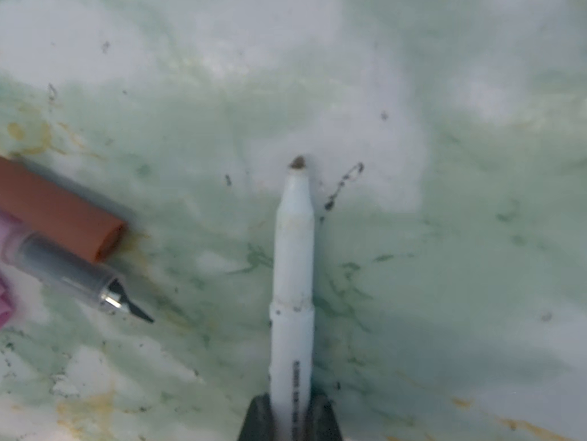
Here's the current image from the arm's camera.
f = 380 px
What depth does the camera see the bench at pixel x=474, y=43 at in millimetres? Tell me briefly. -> Its depth is about 65 millimetres.
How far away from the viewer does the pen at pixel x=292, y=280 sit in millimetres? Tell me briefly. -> I'd say 83 millimetres.
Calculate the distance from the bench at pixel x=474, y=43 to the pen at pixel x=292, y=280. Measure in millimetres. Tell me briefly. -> That's roughly 54 millimetres.
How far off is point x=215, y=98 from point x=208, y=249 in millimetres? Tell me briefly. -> Roughly 34 millimetres in a straight line.
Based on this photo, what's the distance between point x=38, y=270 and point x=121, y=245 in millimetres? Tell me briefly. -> 22 millimetres or so.
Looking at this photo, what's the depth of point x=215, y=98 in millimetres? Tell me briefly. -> 80 millimetres, roughly.
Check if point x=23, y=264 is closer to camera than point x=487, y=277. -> No.
